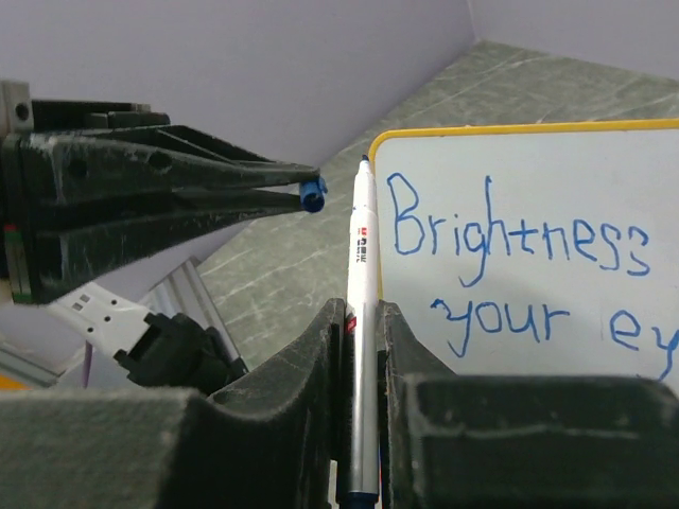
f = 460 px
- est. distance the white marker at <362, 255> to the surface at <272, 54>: 68.2 cm
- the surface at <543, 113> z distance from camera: 67.6 cm
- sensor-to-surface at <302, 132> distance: 83.4 cm
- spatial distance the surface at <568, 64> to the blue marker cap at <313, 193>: 68.9 cm
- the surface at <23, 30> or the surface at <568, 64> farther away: the surface at <568, 64>
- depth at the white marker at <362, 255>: 15.6 cm
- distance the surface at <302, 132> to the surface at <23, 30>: 40.3 cm
